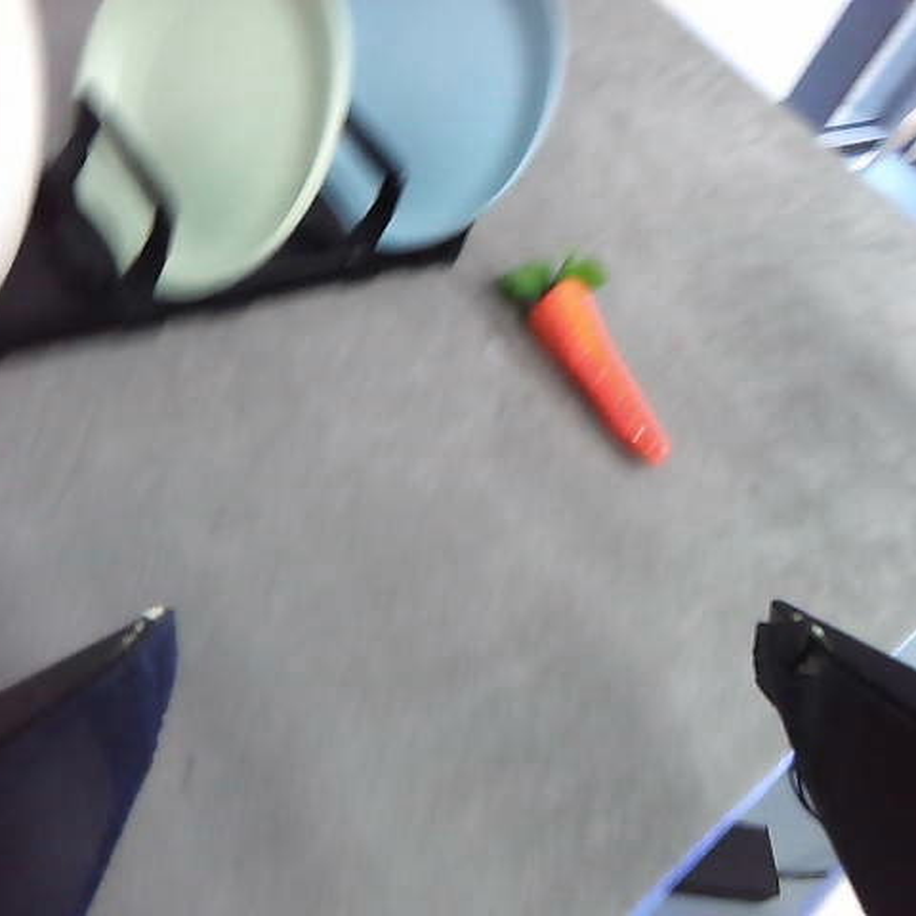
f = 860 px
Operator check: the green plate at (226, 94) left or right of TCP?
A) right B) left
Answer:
B
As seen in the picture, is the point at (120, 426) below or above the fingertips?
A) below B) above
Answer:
B
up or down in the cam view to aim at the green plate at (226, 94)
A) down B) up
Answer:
B
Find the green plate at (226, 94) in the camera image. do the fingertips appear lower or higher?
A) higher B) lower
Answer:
B
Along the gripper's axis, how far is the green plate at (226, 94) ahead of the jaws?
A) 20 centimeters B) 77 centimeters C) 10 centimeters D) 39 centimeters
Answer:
D
